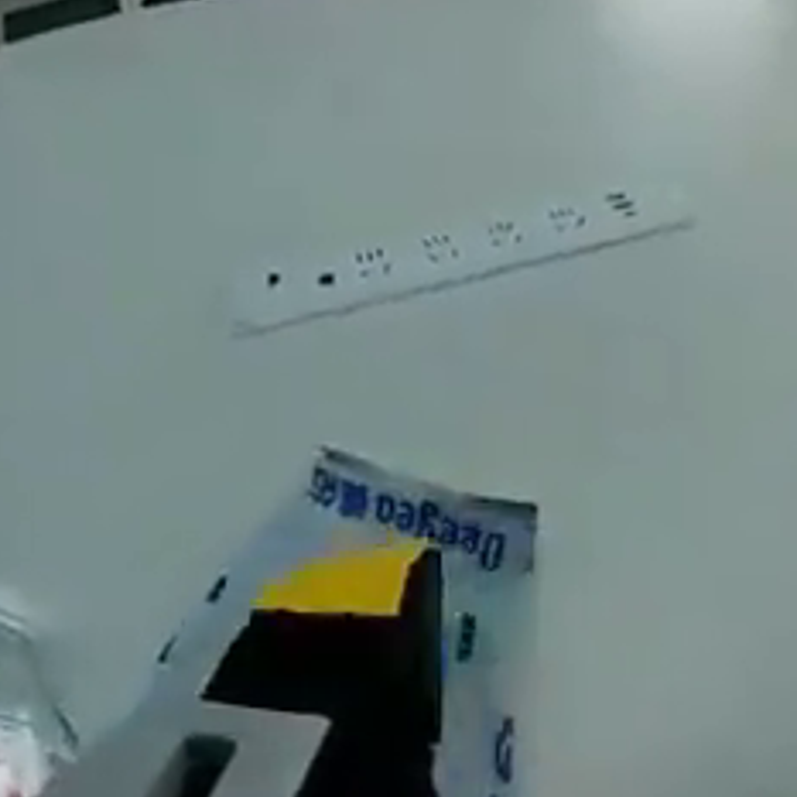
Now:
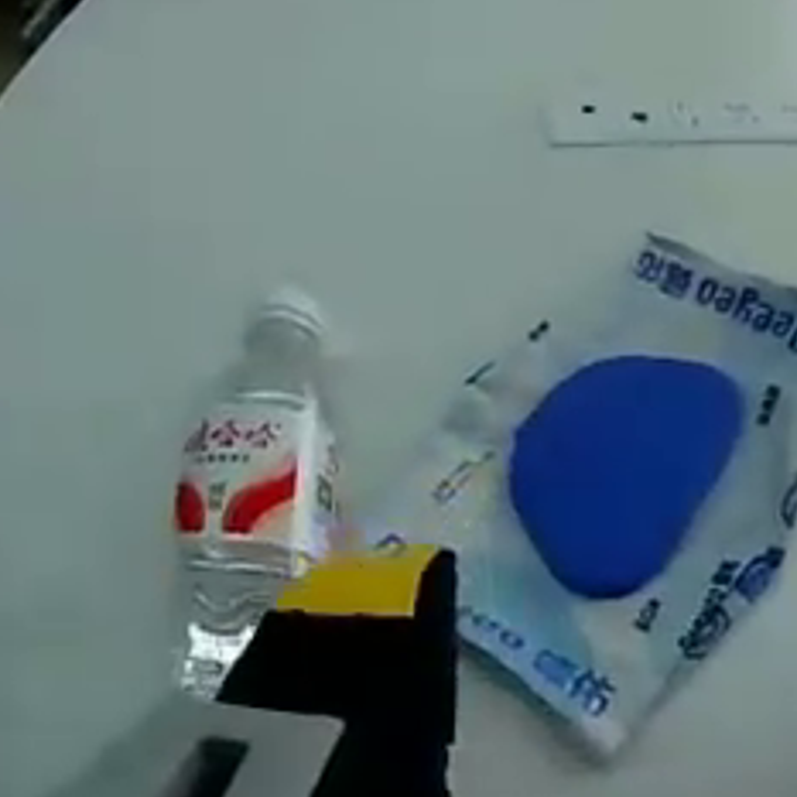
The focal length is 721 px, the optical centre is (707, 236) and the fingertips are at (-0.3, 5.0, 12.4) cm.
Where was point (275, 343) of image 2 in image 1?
out of view
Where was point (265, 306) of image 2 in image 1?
out of view
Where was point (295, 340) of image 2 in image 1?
[4, 640]
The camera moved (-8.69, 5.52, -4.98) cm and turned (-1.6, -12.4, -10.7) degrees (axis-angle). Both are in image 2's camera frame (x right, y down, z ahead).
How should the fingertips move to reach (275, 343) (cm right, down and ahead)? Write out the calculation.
In image 1: out of view, so can't triangulate
Estimated depth: about 22.5 cm
Right of the camera: about -15.6 cm
Down from the camera: about 3.9 cm
From the fingertips = (right, down, depth) - fingertips = (-15.6, 3.9, 22.5) - (-0.3, 5.0, 12.4) = (-15.3, -1.1, 10.1) cm
Between the fingers? no
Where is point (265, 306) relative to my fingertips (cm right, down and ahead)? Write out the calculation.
In image 1: out of view, so can't triangulate
Estimated depth: about 23.3 cm
Right of the camera: about -16.6 cm
Down from the camera: about 2.6 cm
From the fingertips = (right, down, depth) - fingertips = (-16.6, 2.6, 23.3) - (-0.3, 5.0, 12.4) = (-16.3, -2.4, 10.9) cm
Between the fingers? no
